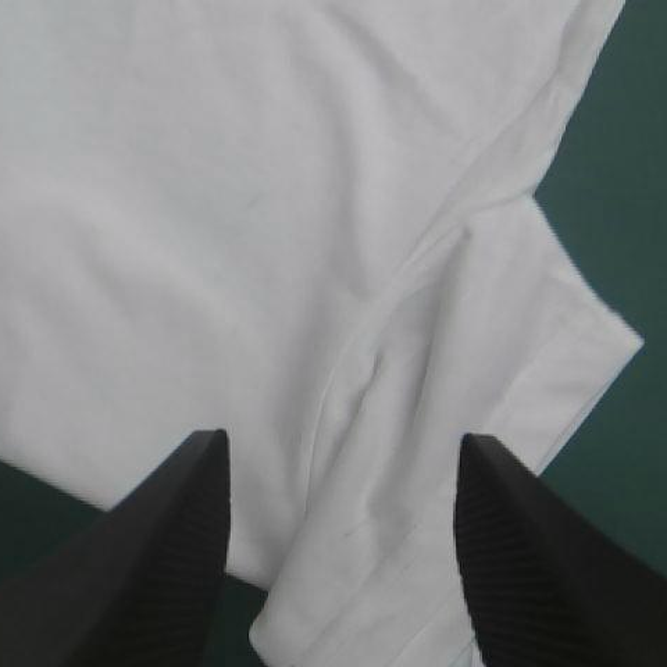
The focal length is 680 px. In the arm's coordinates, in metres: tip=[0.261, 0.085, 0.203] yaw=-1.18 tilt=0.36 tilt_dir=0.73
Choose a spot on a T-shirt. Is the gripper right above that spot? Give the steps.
T-shirt: at (254, 221)
Where the gripper would land: (380, 385)
Gap right in the picture ≈ -0.048 m
Gap up in the picture ≈ 0.058 m
Picture right, in the arm's axes = (cos(yaw), sin(yaw)) = (cos(-1.18), sin(-1.18)) = (0.381, -0.925)
Picture up, in the arm's axes = (-sin(yaw), cos(yaw)) = (0.925, 0.381)
Move = gap right × picture right + gap up × picture up = -0.048 × (0.381, -0.925) + 0.058 × (0.925, 0.381) = (0.035, 0.066) m
Target = tip + move = (0.261, 0.085) + (0.035, 0.066) = (0.296, 0.151) m
Distance to move = √(0.035² + 0.066²) = 0.075 m
Lined up (within 0.02 m)? 0.075 ≥ 0.02, so no
